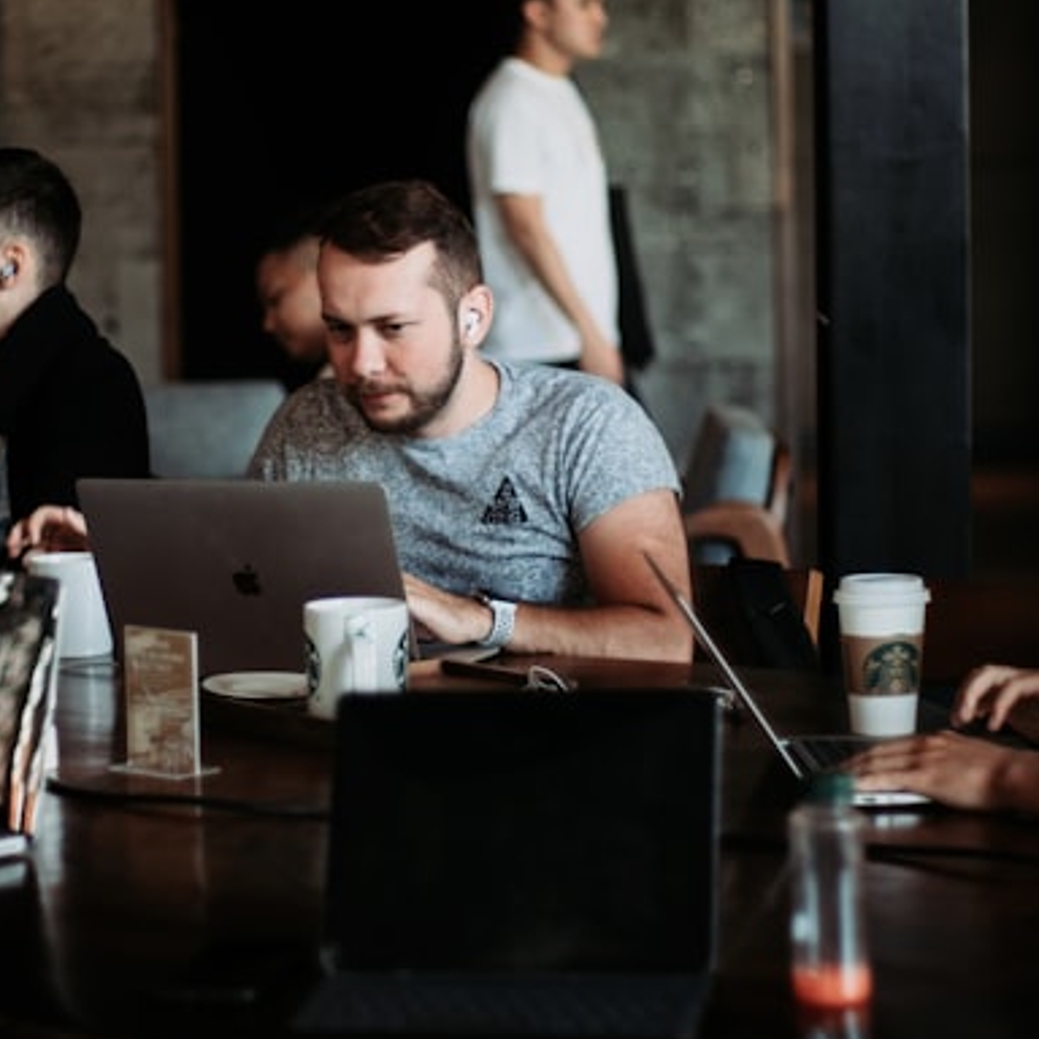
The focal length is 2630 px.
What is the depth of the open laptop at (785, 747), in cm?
255.5
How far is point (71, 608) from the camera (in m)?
3.32
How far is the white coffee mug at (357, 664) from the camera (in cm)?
273.6
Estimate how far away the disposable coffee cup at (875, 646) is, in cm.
269.9
